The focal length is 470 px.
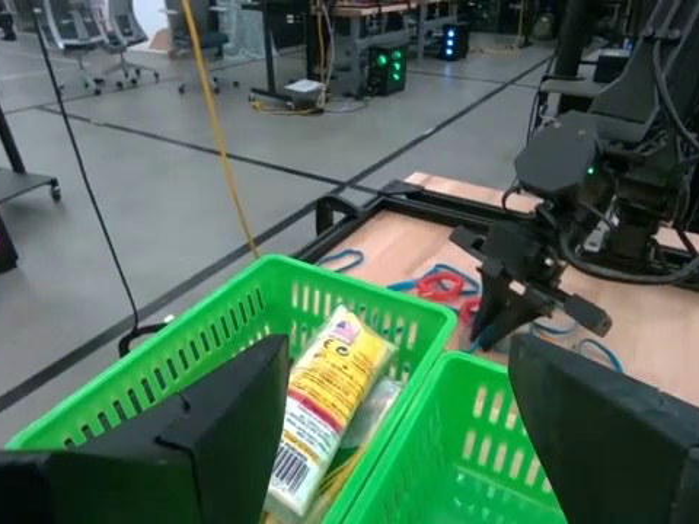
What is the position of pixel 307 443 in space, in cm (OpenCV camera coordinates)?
(-1.4, 6.3, 16.3)

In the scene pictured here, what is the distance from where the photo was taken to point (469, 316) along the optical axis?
0.530 m

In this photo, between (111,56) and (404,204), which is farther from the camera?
(111,56)

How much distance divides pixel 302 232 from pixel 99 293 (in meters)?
0.985

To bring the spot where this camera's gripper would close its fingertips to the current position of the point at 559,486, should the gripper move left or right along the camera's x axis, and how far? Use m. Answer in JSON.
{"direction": "right", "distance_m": 0.026}

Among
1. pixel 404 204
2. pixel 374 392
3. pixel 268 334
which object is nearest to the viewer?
pixel 374 392

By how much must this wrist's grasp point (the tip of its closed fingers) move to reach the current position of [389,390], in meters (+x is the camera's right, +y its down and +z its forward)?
(0.005, 0.036, 0.095)

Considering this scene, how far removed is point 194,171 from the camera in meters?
3.172

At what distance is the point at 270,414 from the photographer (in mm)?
89

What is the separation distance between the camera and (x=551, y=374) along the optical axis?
8.6 cm

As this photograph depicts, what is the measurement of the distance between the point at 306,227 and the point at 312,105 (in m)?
2.194

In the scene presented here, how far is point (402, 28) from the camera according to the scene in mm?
5150

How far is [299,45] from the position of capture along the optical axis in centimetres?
457.9

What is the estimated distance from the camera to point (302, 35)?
14.652 feet

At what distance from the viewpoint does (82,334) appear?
1.801m

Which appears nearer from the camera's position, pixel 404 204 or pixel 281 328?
pixel 281 328

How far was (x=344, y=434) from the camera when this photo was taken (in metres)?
0.185

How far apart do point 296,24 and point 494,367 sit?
190.60 inches

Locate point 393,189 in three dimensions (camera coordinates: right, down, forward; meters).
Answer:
(0.075, -0.121, 0.792)

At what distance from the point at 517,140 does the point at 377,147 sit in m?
1.099

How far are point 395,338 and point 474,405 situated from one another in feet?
0.174

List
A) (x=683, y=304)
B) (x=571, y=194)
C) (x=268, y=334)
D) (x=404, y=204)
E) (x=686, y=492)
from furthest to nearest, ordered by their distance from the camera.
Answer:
1. (x=404, y=204)
2. (x=683, y=304)
3. (x=571, y=194)
4. (x=268, y=334)
5. (x=686, y=492)

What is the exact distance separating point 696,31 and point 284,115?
13.303ft

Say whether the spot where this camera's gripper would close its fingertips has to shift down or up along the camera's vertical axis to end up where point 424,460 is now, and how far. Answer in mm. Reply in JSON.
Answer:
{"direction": "down", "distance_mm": 60}

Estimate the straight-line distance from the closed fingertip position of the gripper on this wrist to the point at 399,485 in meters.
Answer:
0.082

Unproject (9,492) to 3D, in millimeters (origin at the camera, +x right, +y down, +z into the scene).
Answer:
(-25, 17, 35)

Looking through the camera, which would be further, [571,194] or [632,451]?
[571,194]
